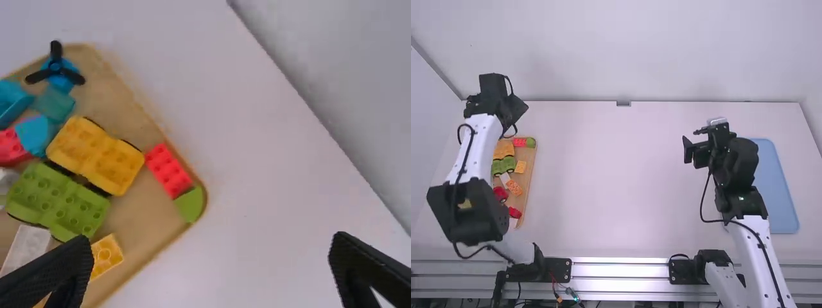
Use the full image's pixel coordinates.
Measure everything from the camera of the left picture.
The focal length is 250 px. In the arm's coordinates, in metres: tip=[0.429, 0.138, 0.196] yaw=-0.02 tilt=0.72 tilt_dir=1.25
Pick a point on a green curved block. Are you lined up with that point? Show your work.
Green curved block: at (190, 203)
Where the gripper would land, going straight down: (166, 224)
Error right in the picture ≈ 0.024 m
Error up in the picture ≈ 0.024 m
Picture right, in the arm's axes = (cos(yaw), sin(yaw)) = (cos(-0.02), sin(-0.02)) = (1.000, -0.020)
Picture up, in the arm's axes = (-sin(yaw), cos(yaw)) = (0.020, 1.000)
Move = error right · picture right + error up · picture up = 0.024 · (1.000, -0.020) + 0.024 · (0.020, 1.000) = (0.024, 0.024) m
Goal = tip + move = (0.429, 0.138) + (0.024, 0.024) = (0.453, 0.162) m
Length of the move = √(0.024² + 0.024²) = 0.034 m
Lined up (within 0.02 m)? 0.034 ≥ 0.02, so no
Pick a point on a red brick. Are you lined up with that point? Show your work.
Red brick: at (168, 171)
Where the gripper would land, going straight down: (166, 224)
Error right in the picture ≈ -0.001 m
Error up in the picture ≈ 0.064 m
Picture right, in the arm's axes = (cos(yaw), sin(yaw)) = (cos(-0.02), sin(-0.02)) = (1.000, -0.020)
Picture up, in the arm's axes = (-sin(yaw), cos(yaw)) = (0.020, 1.000)
Move = error right · picture right + error up · picture up = -0.001 · (1.000, -0.020) + 0.064 · (0.020, 1.000) = (0.000, 0.064) m
Goal = tip + move = (0.429, 0.138) + (0.000, 0.064) = (0.429, 0.202) m
Length of the move = √(0.000² + 0.064²) = 0.064 m
Lined up (within 0.02 m)? 0.064 ≥ 0.02, so no
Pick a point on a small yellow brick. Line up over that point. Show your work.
Small yellow brick: at (107, 255)
Where the gripper would land, going straight down: (166, 224)
Error right in the picture ≈ -0.064 m
Error up in the picture ≈ -0.030 m
Picture right, in the arm's axes = (cos(yaw), sin(yaw)) = (cos(-0.02), sin(-0.02)) = (1.000, -0.020)
Picture up, in the arm's axes = (-sin(yaw), cos(yaw)) = (0.020, 1.000)
Move = error right · picture right + error up · picture up = -0.064 · (1.000, -0.020) + (-0.030) · (0.020, 1.000) = (-0.065, -0.029) m
Goal = tip + move = (0.429, 0.138) + (-0.065, -0.029) = (0.364, 0.109) m
Length of the move = √((-0.065)² + (-0.029)²) = 0.071 m
Lined up to begin with (within 0.02 m)? 0.071 ≥ 0.02, so no
